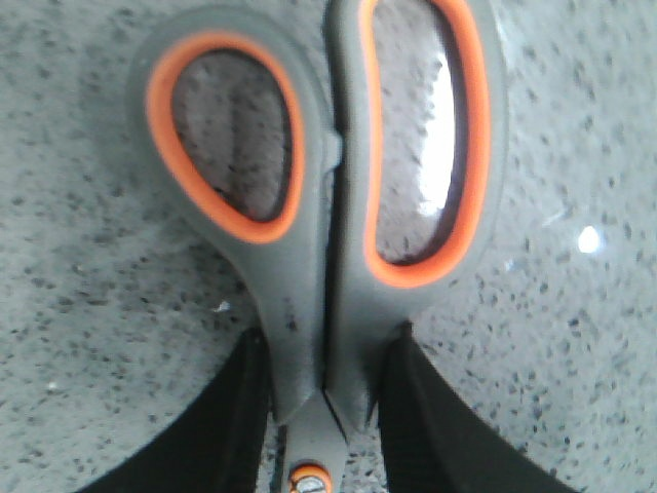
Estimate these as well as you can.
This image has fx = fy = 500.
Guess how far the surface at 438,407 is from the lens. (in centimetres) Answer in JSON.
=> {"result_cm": 8.3}
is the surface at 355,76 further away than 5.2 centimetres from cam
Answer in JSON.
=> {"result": true}
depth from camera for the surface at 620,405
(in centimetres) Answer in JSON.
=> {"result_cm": 13.0}
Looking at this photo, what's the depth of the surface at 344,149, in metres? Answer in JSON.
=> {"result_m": 0.108}
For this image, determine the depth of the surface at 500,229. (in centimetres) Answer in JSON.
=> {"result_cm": 12.0}
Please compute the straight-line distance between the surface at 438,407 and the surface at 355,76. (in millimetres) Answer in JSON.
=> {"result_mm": 66}
